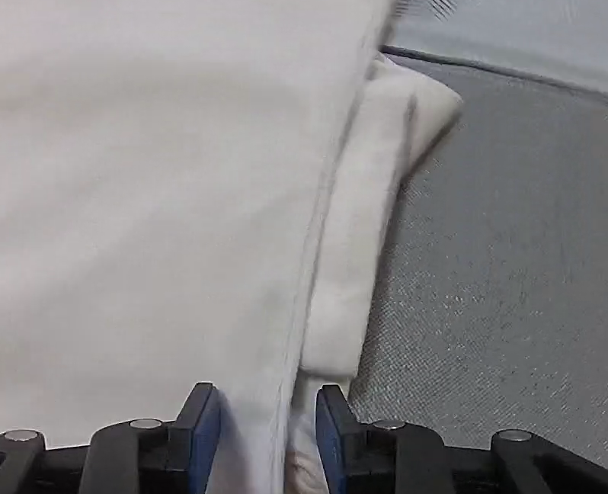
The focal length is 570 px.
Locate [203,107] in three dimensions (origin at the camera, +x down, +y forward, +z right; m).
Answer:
(-0.055, 0.215, -0.039)

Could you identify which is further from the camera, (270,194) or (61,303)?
(270,194)

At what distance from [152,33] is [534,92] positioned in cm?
17.1

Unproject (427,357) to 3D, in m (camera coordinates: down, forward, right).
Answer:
(0.036, 0.184, 0.041)

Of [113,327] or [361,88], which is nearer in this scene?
[113,327]

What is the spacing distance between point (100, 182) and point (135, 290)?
4.2cm

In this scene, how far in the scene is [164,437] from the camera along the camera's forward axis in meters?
0.100

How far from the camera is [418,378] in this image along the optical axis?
0.181 meters

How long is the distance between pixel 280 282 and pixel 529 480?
0.355 feet

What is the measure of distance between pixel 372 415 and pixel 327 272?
0.048 metres

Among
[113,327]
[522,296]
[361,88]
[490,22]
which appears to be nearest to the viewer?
[113,327]

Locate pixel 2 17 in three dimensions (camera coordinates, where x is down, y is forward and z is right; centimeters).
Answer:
(-12.1, 25.0, -15.4)

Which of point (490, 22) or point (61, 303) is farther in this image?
point (490, 22)

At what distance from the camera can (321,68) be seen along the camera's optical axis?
0.733 feet

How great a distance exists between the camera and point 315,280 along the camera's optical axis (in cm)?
17.7

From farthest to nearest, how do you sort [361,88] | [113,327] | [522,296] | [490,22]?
[490,22] → [361,88] → [522,296] → [113,327]

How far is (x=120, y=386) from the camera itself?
0.153 meters

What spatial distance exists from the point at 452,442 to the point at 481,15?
7.80 inches

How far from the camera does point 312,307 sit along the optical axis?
6.69 inches

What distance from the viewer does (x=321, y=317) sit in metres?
0.169

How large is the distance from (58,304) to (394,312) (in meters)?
0.110

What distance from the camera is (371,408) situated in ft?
0.575

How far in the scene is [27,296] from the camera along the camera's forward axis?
0.541 ft
